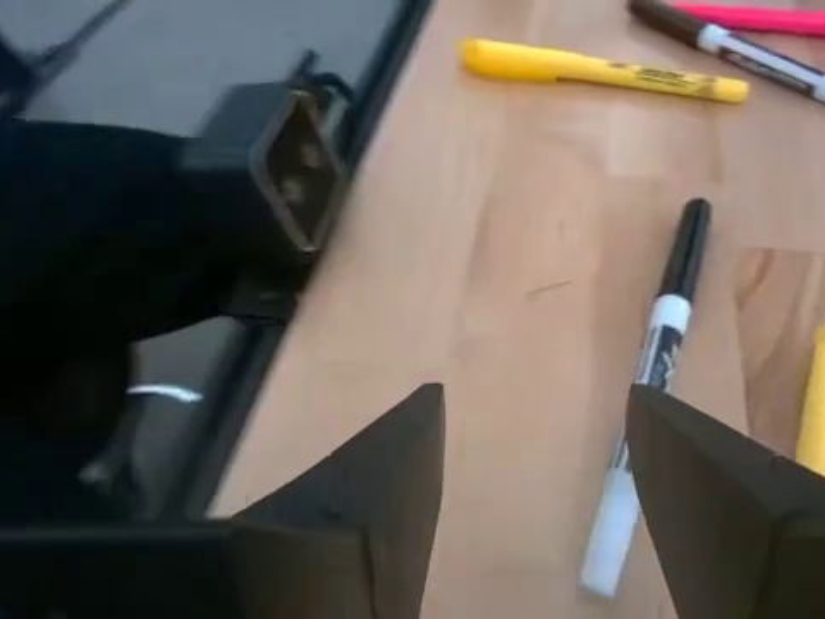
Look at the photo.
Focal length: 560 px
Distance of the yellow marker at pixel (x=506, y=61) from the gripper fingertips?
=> about 0.202 m
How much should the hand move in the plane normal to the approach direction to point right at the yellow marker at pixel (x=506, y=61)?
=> left 0.002 m and up 0.074 m
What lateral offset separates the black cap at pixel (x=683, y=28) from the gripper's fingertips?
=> right 0.084 m
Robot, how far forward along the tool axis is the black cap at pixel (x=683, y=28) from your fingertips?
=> about 0.203 m
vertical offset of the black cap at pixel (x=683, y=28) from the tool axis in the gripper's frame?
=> up 0.090 m
